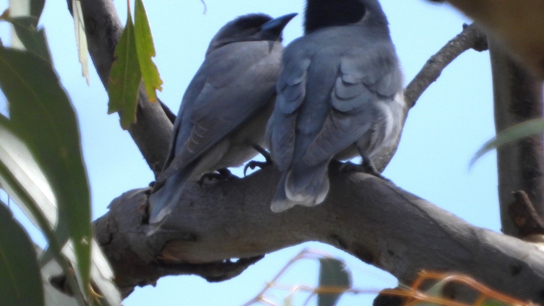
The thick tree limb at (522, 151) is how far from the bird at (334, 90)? My estimate is 0.147 m.
